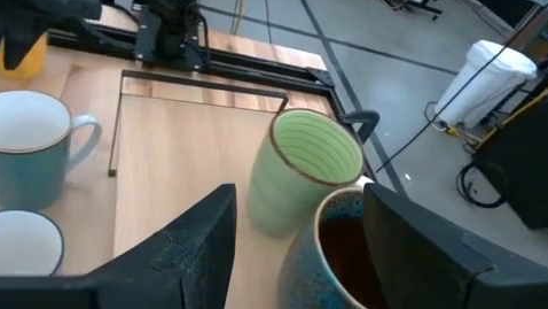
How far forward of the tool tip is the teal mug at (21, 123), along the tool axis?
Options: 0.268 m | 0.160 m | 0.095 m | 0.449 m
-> 0.268 m
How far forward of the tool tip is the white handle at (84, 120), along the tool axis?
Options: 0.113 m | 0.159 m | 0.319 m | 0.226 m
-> 0.319 m
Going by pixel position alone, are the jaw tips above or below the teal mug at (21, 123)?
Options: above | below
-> below
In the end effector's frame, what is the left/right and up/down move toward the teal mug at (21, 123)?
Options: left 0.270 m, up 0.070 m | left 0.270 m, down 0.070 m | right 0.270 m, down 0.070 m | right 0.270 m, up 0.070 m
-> left 0.270 m, down 0.070 m
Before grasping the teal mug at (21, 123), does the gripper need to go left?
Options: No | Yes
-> Yes
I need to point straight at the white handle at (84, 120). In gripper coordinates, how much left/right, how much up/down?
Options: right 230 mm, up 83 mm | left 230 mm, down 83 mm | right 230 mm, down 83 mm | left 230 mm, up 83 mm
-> left 230 mm, down 83 mm
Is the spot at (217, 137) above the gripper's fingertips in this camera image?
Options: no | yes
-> yes
